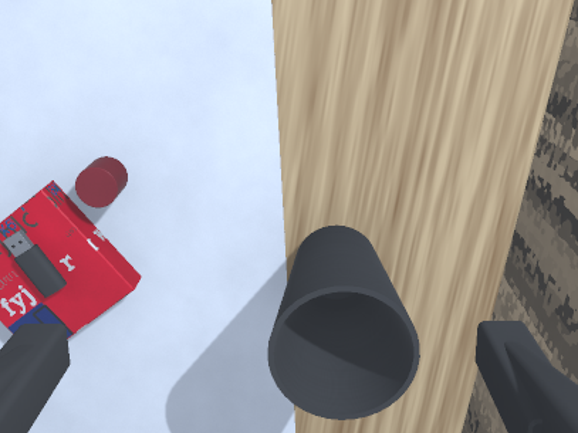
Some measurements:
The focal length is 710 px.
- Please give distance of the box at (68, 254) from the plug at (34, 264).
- 0.020 m
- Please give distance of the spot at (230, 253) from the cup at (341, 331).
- 0.085 m
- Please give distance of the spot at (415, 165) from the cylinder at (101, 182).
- 0.184 m
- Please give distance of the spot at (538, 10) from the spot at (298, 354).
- 0.232 m
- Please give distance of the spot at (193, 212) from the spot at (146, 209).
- 0.029 m
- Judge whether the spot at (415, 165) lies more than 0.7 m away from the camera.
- nope
